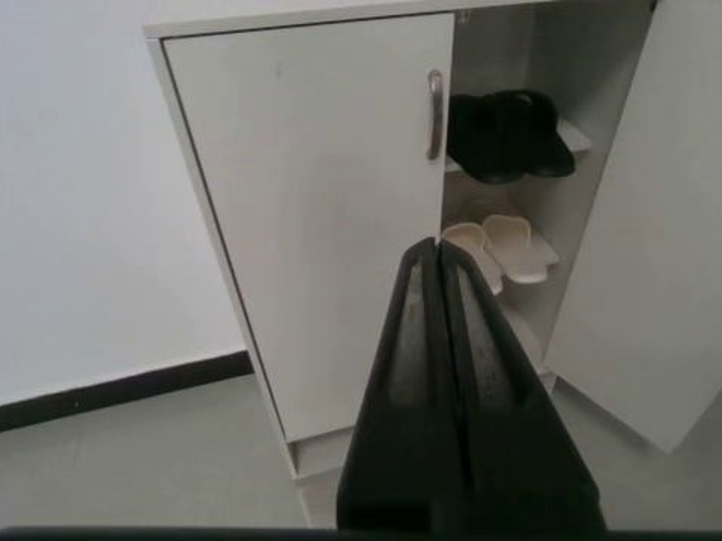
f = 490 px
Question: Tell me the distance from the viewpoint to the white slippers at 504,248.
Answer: Roughly 89.2 centimeters from the viewpoint.

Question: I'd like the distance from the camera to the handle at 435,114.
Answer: Depth: 53.9 centimeters.

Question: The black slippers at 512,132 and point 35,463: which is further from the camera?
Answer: Point 35,463, I'd say.

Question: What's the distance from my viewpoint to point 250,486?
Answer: Around 102.2 centimeters.

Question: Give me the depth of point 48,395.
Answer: About 109.6 centimeters.

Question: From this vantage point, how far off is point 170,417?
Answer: Around 113.0 centimeters.

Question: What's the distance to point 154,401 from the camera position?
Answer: That's 115.8 centimeters.

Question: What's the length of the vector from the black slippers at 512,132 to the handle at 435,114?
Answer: It's about 22.6 centimeters.

